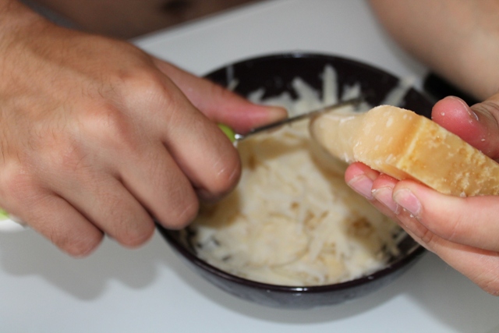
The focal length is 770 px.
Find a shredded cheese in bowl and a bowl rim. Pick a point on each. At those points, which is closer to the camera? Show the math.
Shredded cheese in bowl: at (295, 209), depth ~ 47.1 cm
Bowl rim: at (295, 289), depth ~ 37.5 cm
Comparison: 37.5 < 47.1
Closer to the camera: bowl rim
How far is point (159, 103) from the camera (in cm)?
37.9
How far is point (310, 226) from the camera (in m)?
0.460
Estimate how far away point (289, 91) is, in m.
0.515
